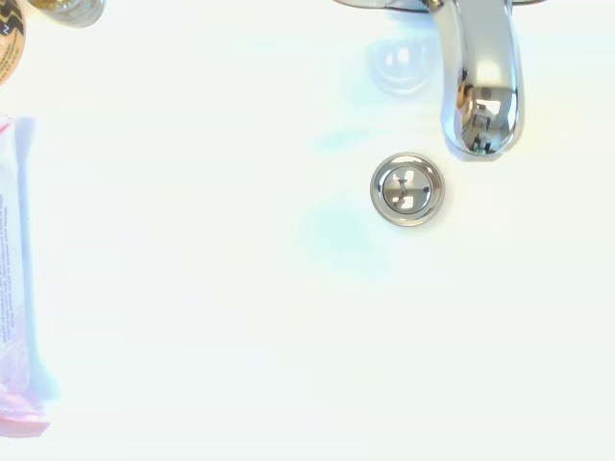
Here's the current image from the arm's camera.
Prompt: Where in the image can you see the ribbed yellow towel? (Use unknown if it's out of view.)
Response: unknown

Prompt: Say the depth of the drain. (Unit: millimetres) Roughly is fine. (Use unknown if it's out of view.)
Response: 484 millimetres

